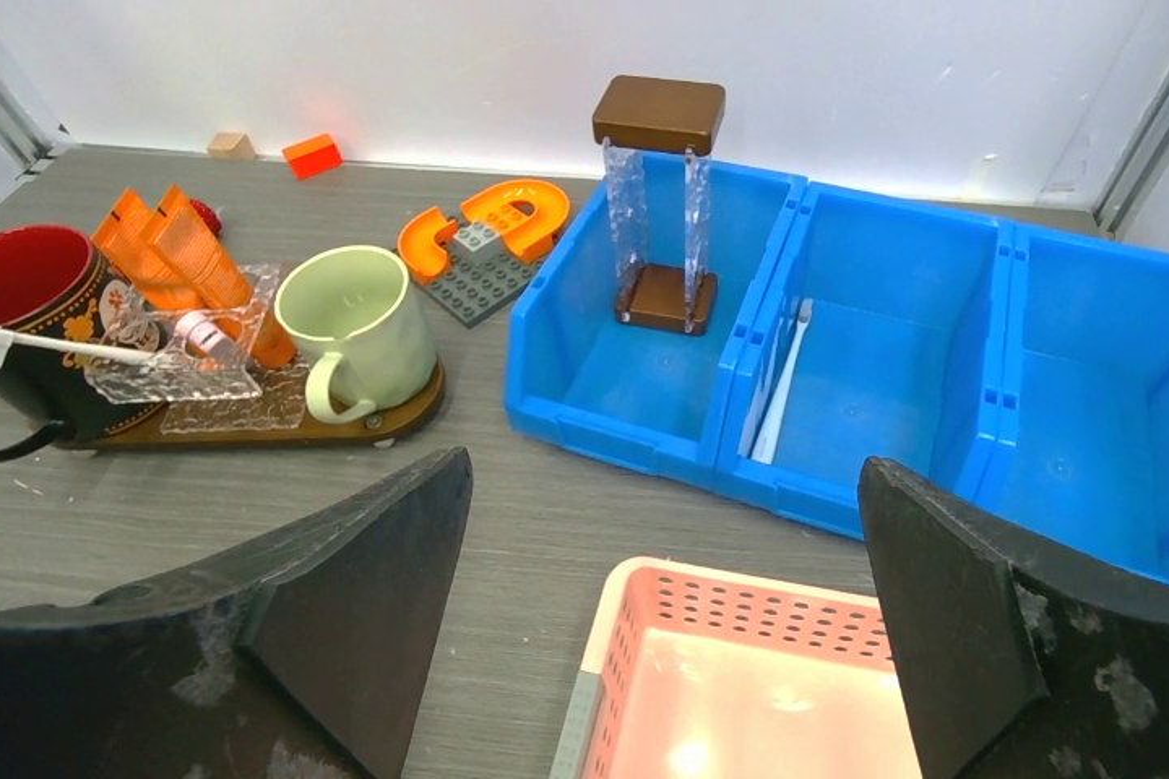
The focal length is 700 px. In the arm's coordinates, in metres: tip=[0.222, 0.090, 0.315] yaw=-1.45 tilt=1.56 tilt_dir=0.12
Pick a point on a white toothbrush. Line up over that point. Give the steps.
White toothbrush: at (767, 442)
Going straight down, the gripper lands at: (683, 769)
Gap right in the picture ≈ 0.063 m
Gap up in the picture ≈ 0.214 m
Picture right, in the arm's axes = (cos(yaw), sin(yaw)) = (cos(-1.45), sin(-1.45)) = (0.121, -0.993)
Picture up, in the arm's axes = (-sin(yaw), cos(yaw)) = (0.993, 0.121)
Move = gap right × picture right + gap up × picture up = 0.063 × (0.121, -0.993) + 0.214 × (0.993, 0.121) = (0.220, -0.037) m
Target = tip + move = (0.222, 0.090) + (0.220, -0.037) = (0.442, 0.053) m
Distance to move = √(0.220² + (-0.037)²) = 0.223 m
Lined up before the move (within 0.02 m)? 0.223 ≥ 0.02, so no
